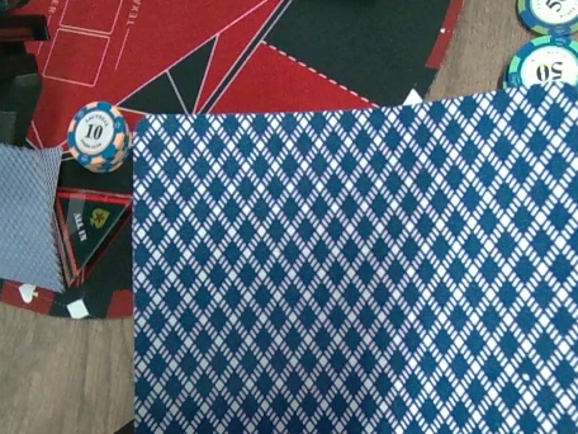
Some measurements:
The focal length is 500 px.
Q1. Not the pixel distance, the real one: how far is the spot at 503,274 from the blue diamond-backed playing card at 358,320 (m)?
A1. 0.019 meters

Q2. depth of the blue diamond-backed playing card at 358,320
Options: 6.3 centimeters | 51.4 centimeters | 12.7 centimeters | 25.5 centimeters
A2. 6.3 centimeters

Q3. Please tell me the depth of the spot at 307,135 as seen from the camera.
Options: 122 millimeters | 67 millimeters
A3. 67 millimeters

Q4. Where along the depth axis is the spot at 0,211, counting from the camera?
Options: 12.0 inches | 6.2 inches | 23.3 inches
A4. 12.0 inches

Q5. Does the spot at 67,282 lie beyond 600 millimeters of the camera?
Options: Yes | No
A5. No

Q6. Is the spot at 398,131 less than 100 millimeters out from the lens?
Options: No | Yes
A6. Yes

